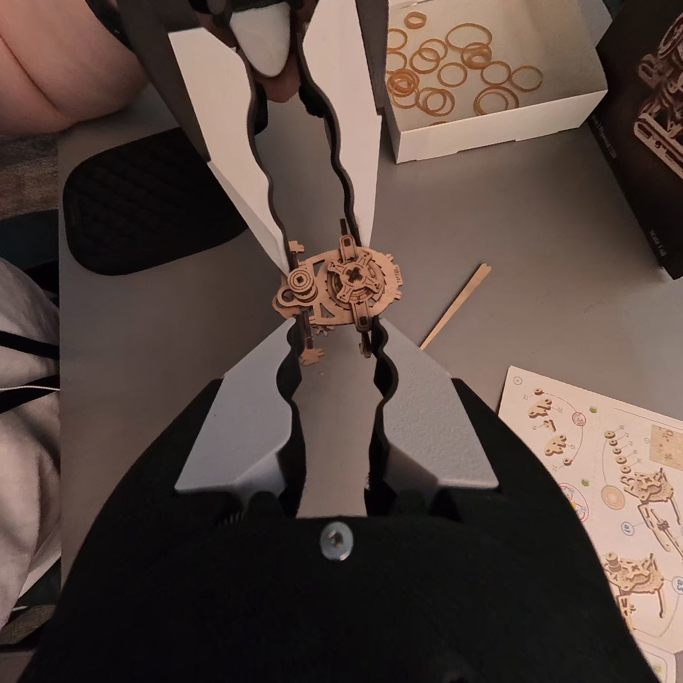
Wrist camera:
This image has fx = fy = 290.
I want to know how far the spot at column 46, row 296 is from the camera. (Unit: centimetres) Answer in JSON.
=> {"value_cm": 30.3}
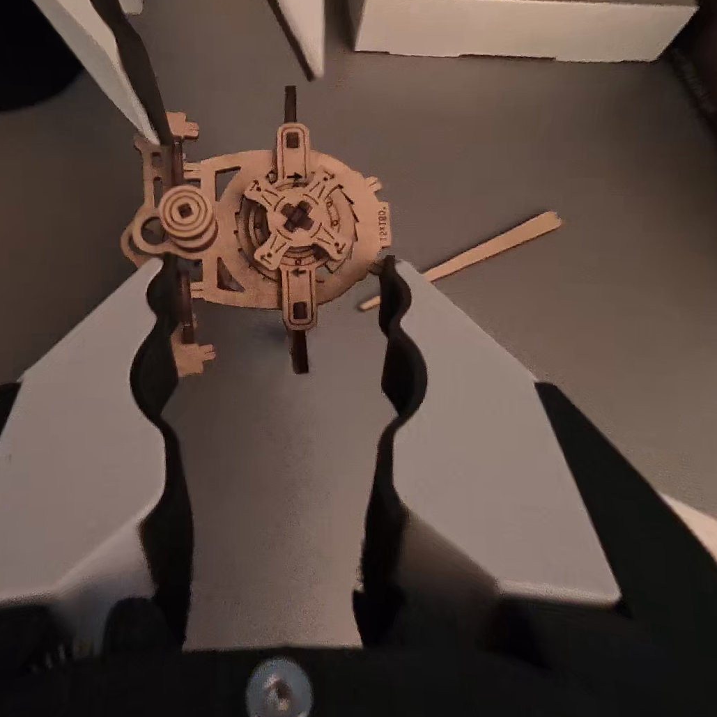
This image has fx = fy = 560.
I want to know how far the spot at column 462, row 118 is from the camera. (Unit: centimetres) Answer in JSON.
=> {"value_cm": 27.8}
